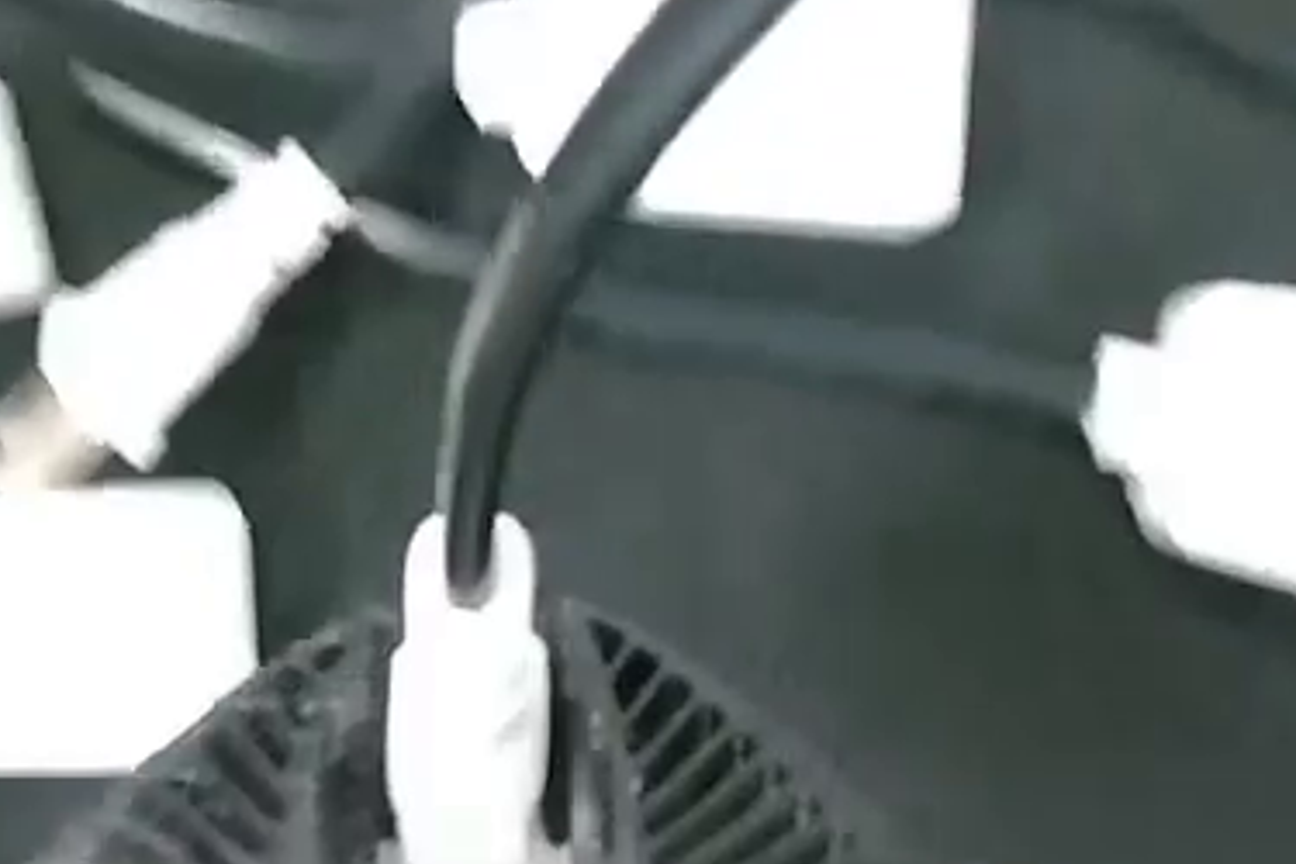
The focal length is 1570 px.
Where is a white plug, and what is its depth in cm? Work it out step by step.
Position in the image: (471, 806)
Endpoints: (388, 737), (551, 737)
Apparent size = 551 - 388 = 163 px
Actual size: about 1.2 cm
Depth = focal length * actual size / apparent size = 1570 * 1.2 / 163 = 11.6 cm
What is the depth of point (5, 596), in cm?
19.2
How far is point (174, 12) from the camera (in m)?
0.20
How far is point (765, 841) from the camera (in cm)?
10.3
